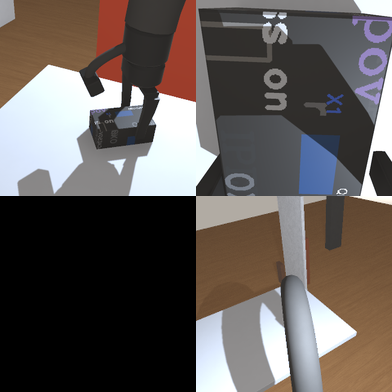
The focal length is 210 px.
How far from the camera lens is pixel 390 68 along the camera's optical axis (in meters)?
0.10

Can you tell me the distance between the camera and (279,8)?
9.2 centimetres

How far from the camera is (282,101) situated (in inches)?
2.69

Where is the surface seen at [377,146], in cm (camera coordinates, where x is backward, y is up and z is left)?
(-12.1, -2.9, -4.9)

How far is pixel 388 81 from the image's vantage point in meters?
0.10

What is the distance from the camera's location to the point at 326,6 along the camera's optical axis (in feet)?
0.30

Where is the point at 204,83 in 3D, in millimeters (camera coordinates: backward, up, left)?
(-108, 7, 45)

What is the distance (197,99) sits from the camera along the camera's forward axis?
112 millimetres

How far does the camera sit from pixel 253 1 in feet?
0.30

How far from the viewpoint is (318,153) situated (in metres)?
0.08

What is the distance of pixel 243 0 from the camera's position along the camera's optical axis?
9.1cm

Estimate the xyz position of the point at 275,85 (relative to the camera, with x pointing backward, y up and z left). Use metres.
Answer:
(-0.066, 0.004, 0.006)
